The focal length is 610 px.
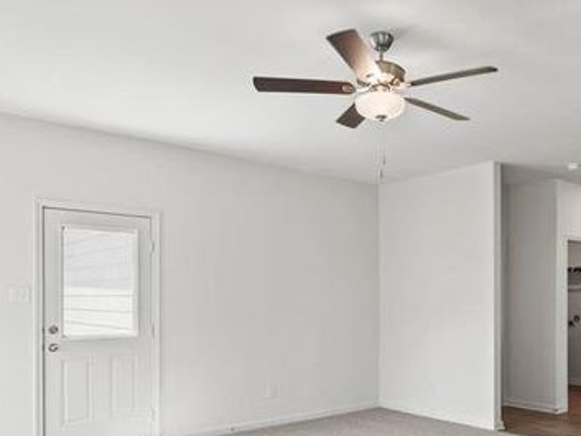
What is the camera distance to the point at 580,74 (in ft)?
11.6

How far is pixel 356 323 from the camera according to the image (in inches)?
268

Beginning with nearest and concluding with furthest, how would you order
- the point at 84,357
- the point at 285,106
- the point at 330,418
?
1. the point at 285,106
2. the point at 84,357
3. the point at 330,418

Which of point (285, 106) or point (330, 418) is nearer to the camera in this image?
point (285, 106)

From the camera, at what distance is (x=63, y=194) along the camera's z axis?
5.41 m

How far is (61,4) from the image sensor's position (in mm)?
3313

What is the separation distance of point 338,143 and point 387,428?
2.72 meters

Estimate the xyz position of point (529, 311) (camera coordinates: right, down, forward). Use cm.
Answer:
(275, 106, 652)

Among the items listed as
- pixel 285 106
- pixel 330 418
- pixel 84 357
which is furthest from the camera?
pixel 330 418

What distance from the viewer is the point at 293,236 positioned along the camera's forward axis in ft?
21.3

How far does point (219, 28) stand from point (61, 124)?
2473mm

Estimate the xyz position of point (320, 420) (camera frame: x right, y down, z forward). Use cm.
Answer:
(32, 213, 627)

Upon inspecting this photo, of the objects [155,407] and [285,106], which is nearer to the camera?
[285,106]

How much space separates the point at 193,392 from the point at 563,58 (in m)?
4.23

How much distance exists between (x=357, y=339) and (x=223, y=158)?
240 cm

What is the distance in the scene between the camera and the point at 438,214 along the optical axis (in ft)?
20.8

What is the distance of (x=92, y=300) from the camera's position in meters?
5.42

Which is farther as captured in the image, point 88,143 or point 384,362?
point 384,362

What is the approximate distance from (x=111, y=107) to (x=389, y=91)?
2.40m

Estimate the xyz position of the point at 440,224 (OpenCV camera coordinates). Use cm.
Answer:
(160, 7, 629)

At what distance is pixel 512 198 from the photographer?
6.98 metres

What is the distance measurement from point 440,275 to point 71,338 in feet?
11.1

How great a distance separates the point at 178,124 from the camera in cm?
519
